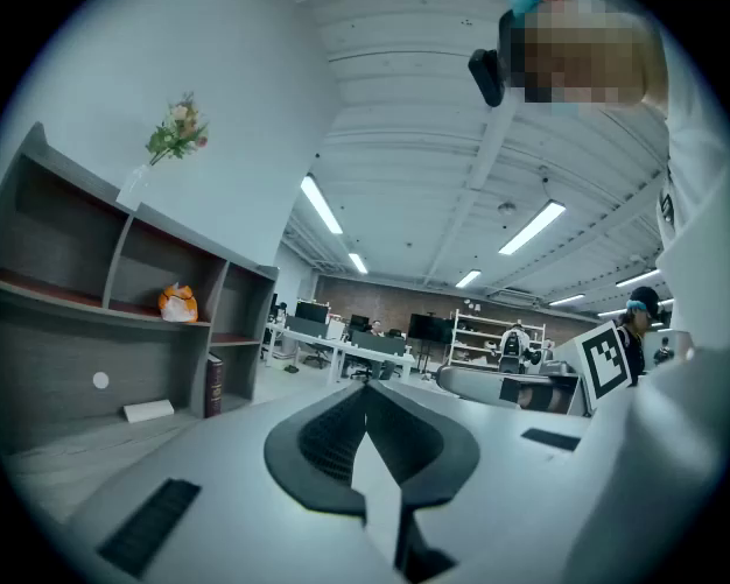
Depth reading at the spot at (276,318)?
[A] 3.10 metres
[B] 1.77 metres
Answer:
A
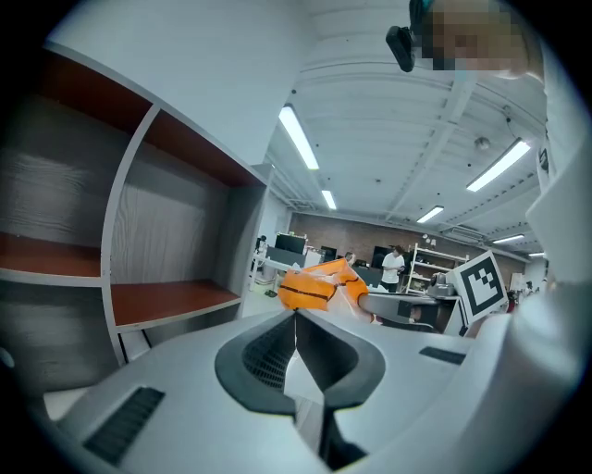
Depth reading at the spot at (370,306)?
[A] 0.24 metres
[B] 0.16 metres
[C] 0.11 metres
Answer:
B
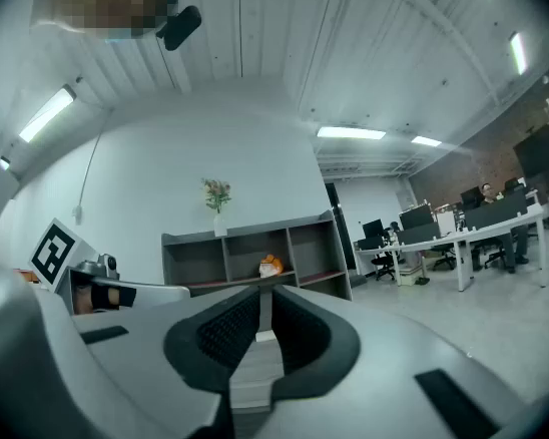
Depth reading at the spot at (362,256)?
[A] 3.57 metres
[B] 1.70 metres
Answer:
A
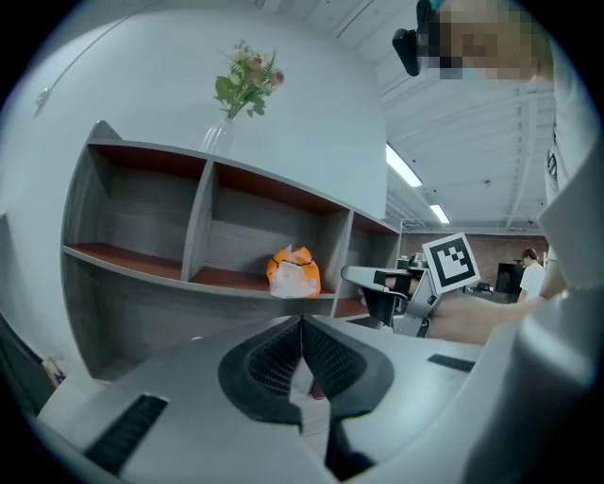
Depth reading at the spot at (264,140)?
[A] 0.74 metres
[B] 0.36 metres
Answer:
B
